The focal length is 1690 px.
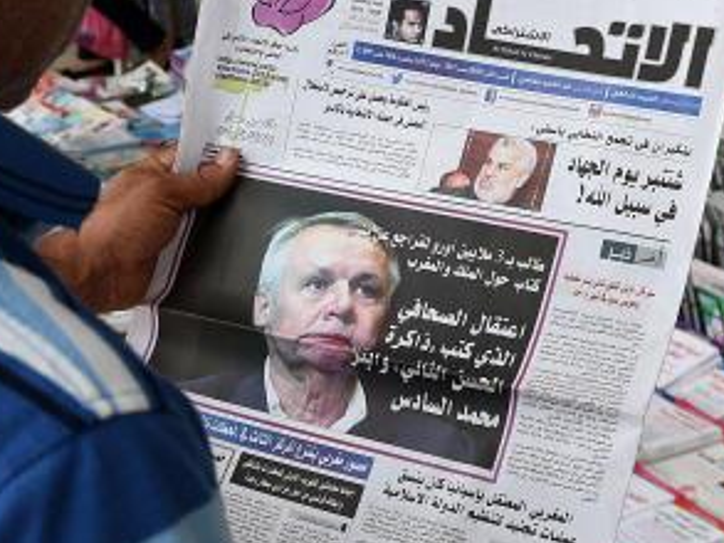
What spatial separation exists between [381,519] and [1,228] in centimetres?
48

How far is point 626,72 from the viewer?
115 cm

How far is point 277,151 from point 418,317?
0.54 feet

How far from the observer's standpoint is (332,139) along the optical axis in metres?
1.20

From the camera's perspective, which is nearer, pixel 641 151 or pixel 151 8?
pixel 641 151

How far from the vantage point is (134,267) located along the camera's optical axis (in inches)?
48.5

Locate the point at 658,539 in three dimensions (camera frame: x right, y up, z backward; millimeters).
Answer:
(346, -314, -2025)

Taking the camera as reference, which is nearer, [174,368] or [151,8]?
[174,368]

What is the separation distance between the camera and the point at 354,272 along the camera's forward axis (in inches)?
45.9

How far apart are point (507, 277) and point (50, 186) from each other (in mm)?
505

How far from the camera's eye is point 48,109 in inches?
142

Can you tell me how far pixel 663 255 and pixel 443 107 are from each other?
0.19m

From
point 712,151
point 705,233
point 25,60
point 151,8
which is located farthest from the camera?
point 151,8

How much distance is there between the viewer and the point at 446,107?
3.87 feet

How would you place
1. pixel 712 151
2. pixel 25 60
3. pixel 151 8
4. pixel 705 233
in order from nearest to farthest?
pixel 25 60 → pixel 712 151 → pixel 705 233 → pixel 151 8

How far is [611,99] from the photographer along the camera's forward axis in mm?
1146

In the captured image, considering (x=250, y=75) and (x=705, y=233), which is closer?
(x=250, y=75)

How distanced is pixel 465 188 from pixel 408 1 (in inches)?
5.7

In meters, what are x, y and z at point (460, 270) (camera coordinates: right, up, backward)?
(0.07, 0.00, -1.15)

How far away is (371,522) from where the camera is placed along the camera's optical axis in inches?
43.2

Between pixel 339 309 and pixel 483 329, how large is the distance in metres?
0.10

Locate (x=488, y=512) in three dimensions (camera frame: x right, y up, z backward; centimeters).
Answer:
(8, -15, -107)

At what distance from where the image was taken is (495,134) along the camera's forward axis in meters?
1.17
